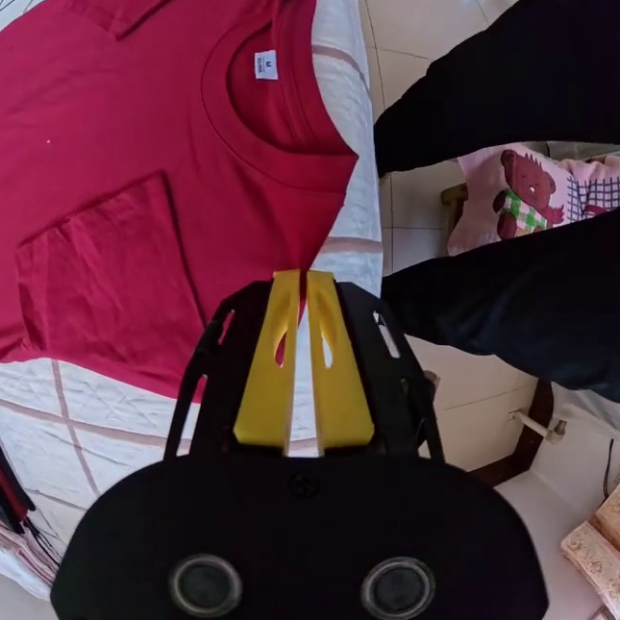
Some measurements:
Between the surface at (299, 51) and the surface at (75, 354), the nearer to the camera turns out to be the surface at (299, 51).
Of the surface at (485, 393) and the surface at (202, 107), the lower depth value goes to the surface at (202, 107).
The z-distance from the camera to the surface at (360, 156) is 0.220m.
From the lens, the surface at (348, 384) is about 0.078m away.
